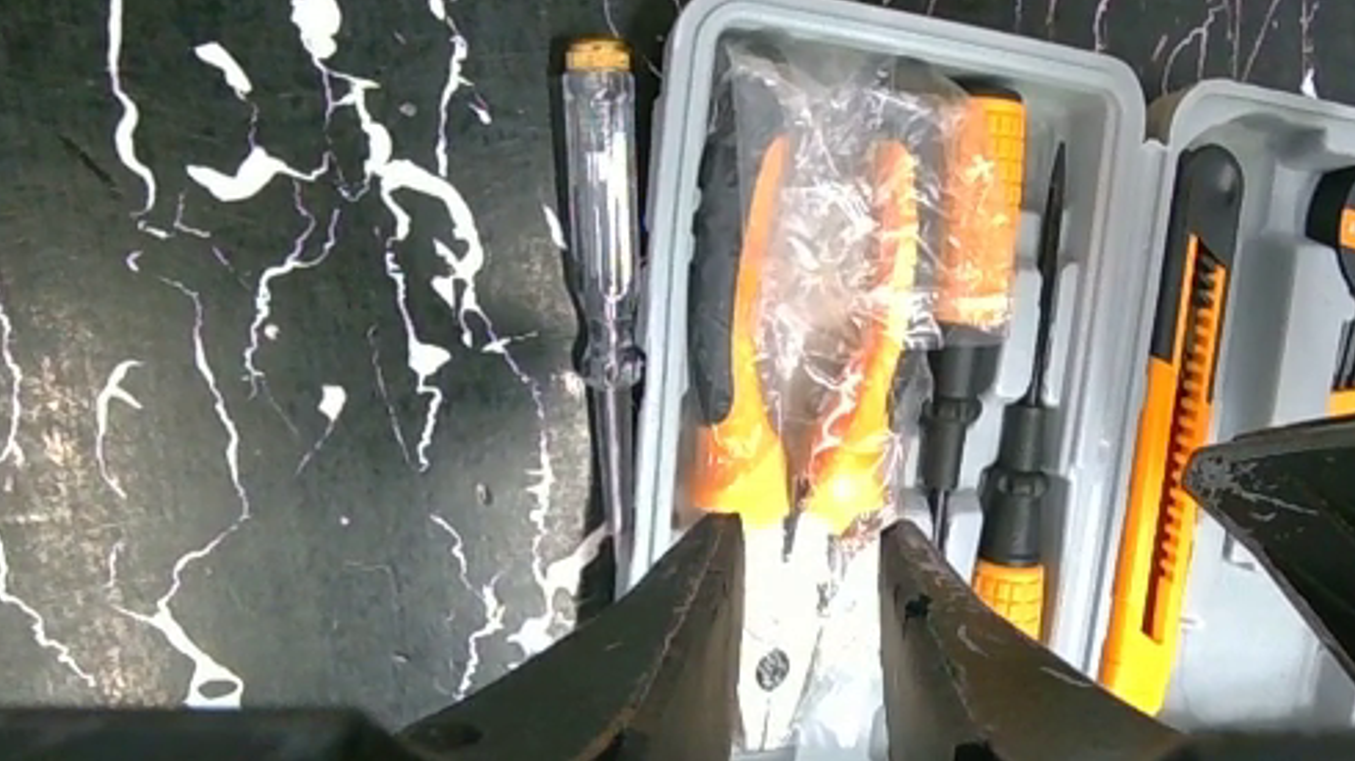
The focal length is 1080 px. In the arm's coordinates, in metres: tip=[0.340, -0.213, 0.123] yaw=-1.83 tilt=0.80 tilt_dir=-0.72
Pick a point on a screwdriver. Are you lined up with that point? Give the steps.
Screwdriver: pixel (600, 64)
Going straight down, the gripper lands at: (636, 434)
Gap right in the image: about -0.005 m
Gap up in the image: about 0.075 m
Image right, in the arm's axes = (cos(yaw), sin(yaw)) = (cos(-1.83), sin(-1.83)) = (-0.256, -0.967)
Image up, in the arm's axes = (-sin(yaw), cos(yaw)) = (0.967, -0.256)
Move = gap right * image right + gap up * image up = -0.005 * (-0.256, -0.967) + 0.075 * (0.967, -0.256) = (0.074, -0.014) m
Target = tip + move = (0.340, -0.213) + (0.074, -0.014) = (0.414, -0.227) m
Distance to move = sqrt(0.074^2 + (-0.014)^2) = 0.075 m
Lined up (within 0.02 m)? 0.075 >= 0.02, so no
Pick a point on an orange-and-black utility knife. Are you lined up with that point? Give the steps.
Orange-and-black utility knife: pixel (1138, 652)
Going straight down, the gripper lands at: (636, 434)
Gap right in the image: about 0.141 m
Gap up in the image: about -0.072 m
Image right, in the arm's axes = (cos(yaw), sin(yaw)) = (cos(-1.83), sin(-1.83)) = (-0.256, -0.967)
Image up, in the arm's axes = (-sin(yaw), cos(yaw)) = (0.967, -0.256)
Move = gap right * image right + gap up * image up = 0.141 * (-0.256, -0.967) + (-0.072) * (0.967, -0.256) = (-0.106, -0.118) m
Target = tip + move = (0.340, -0.213) + (-0.106, -0.118) = (0.234, -0.331) m
Distance to move = sqrt((-0.106)^2 + (-0.118)^2) = 0.159 m
Lined up (within 0.02 m)? 0.159 >= 0.02, so no
